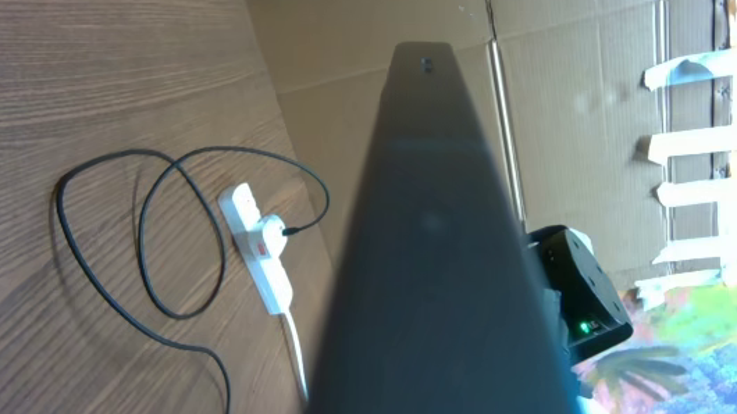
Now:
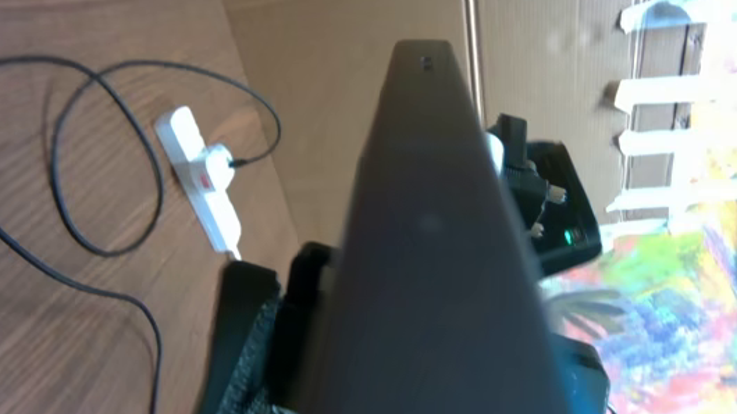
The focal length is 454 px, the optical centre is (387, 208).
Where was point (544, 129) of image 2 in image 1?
[579, 187]
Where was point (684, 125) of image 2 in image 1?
[724, 174]
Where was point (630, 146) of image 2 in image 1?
[670, 198]
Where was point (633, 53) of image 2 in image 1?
[661, 109]
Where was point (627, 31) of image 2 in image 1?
[653, 88]
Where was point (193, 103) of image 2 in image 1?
[250, 179]
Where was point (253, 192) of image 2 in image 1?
[303, 258]
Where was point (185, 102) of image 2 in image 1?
[244, 178]
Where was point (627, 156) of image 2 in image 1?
[668, 207]
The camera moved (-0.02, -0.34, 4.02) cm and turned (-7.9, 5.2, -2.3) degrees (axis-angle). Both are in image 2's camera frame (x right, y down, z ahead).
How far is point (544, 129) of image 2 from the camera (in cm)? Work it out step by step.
Match in image 1: (579, 187)
Lens distortion: small
Corrected for the turn = (579, 187) rotated by (7.9, -5.2, 2.3) degrees = (536, 132)
Shift in x = 536 - 544 = -8 px, too small to triangulate
Estimated depth ≈ 93.4 cm
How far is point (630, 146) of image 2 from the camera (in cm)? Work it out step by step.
Match in image 1: (670, 198)
Lens distortion: small
Corrected for the turn = (670, 198) rotated by (7.9, -5.2, 2.3) degrees = (620, 147)
Shift in x = 620 - 630 = -10 px
Pixels from centre = 620 - 387 = 233 px
Depth = (focal length · move right - pixels from centre · move ahead) / shift = (454 · (-0.02) - 233 · 4.02) / (-10) = (-9.08 - 936.66) / (-10) = -945.74 / (-10) = 94.6 cm
